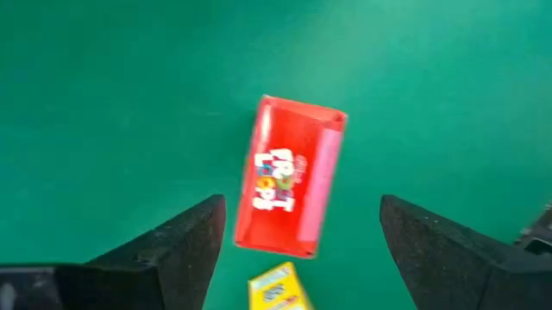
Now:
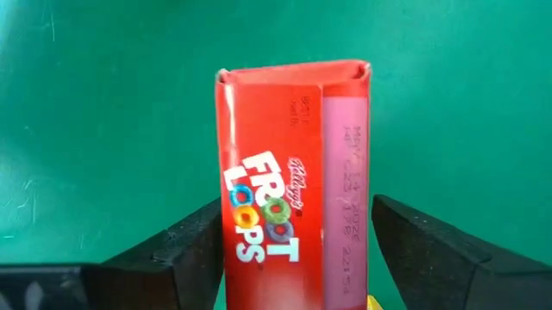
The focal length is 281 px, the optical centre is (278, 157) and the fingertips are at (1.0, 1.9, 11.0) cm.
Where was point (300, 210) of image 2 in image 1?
[299, 184]
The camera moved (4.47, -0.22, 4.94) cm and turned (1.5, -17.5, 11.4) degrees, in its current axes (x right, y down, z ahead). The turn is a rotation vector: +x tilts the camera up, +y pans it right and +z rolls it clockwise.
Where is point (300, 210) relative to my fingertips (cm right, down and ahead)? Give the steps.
Match in image 1: (299, 184)
Lens distortion: small
Corrected for the turn = (299, 184) rotated by (-1.5, 17.5, -11.4) degrees = (396, 180)
Shift in x = 396 - 300 = 96 px
Pixels from centre = 396 - 278 = 118 px
Depth = (focal length * move right - pixels from centre * move ahead) / shift = (281 * 4.47 - 118 * 4.94) / 96 = (1256.07 - 582.92) / 96 = 673.15 / 96 = 7.0 cm
Right of the camera = (x - centre x) * depth / focal length = (300 - 278) * 7.0 / 281 = 0.5 cm
Down from the camera = (y - centre y) * depth / focal length = (210 - 157) * 7.0 / 281 = 1.3 cm
From the fingertips = (right, down, depth) - fingertips = (0.5, 1.3, 7.0) - (1.0, 1.9, 11.0) = (-0.5, -0.6, -4.0) cm
Would closing now pinch that exact spot? no
